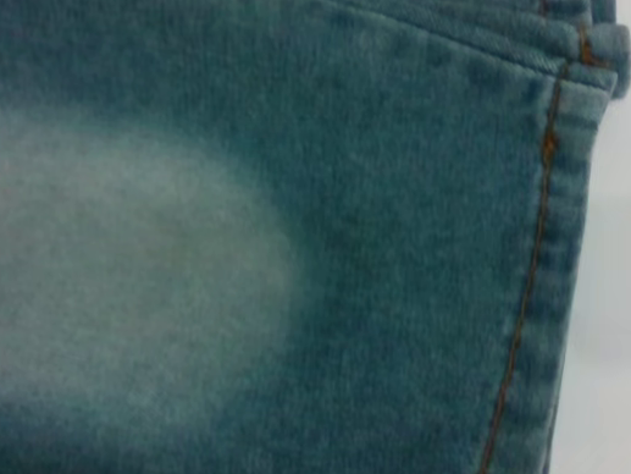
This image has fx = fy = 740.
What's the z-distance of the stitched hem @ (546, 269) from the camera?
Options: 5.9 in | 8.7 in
8.7 in
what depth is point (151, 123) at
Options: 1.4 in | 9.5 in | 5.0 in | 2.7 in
9.5 in
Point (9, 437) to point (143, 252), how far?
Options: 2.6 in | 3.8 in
2.6 in
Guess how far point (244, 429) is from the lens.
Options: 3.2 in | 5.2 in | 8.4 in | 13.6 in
8.4 in
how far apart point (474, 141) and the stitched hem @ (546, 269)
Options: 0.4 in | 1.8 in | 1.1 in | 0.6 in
1.8 in
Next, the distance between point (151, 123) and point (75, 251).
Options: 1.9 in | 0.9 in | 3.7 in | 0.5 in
1.9 in
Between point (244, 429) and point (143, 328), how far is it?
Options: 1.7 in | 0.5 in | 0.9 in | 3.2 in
1.7 in
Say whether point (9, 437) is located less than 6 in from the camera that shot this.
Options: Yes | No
No
